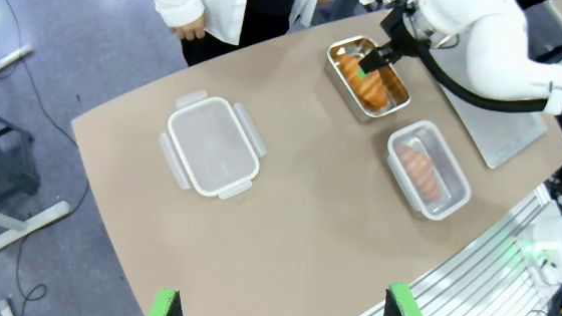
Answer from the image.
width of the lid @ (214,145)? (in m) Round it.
0.14 m wide.
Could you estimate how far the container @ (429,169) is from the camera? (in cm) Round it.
I'd estimate 72 cm.
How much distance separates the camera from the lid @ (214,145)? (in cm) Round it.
The lid @ (214,145) sits about 68 cm away.
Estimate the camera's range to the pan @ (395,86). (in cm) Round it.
About 75 cm from the camera.
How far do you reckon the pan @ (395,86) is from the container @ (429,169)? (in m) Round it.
Estimated: 0.19 m.
